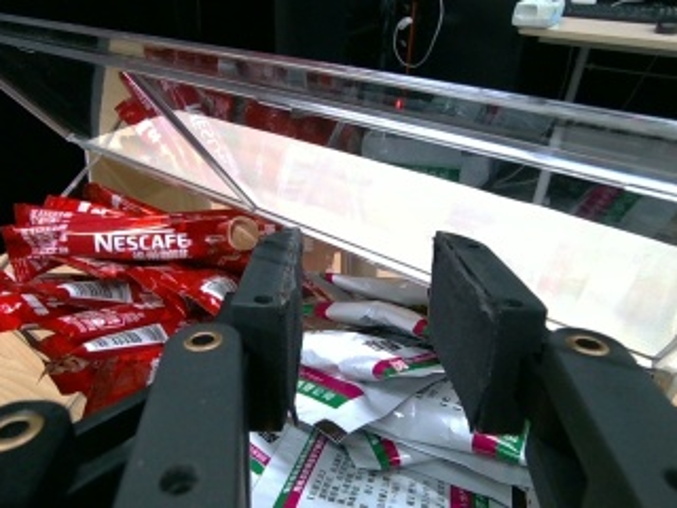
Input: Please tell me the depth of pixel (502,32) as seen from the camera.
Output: Around 1.397 meters.
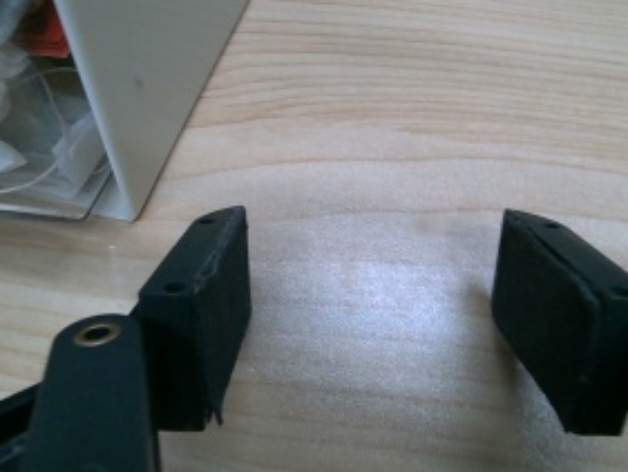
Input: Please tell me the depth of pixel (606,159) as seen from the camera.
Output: Around 0.125 meters.
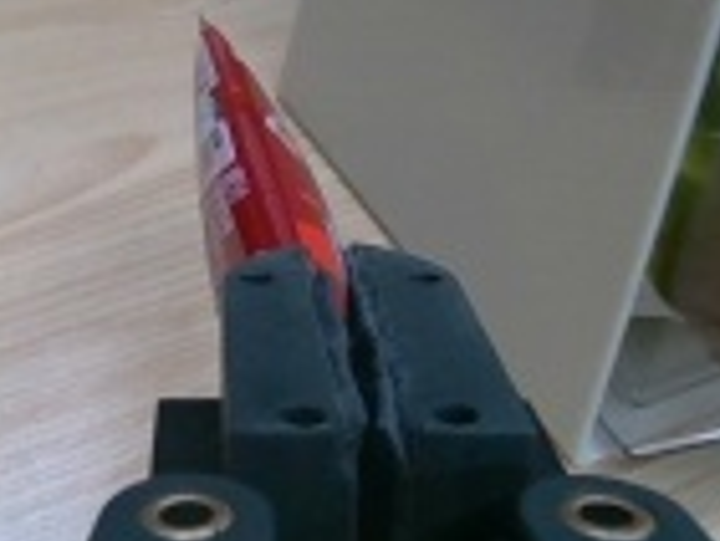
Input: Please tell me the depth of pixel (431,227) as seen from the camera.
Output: Around 0.250 meters.
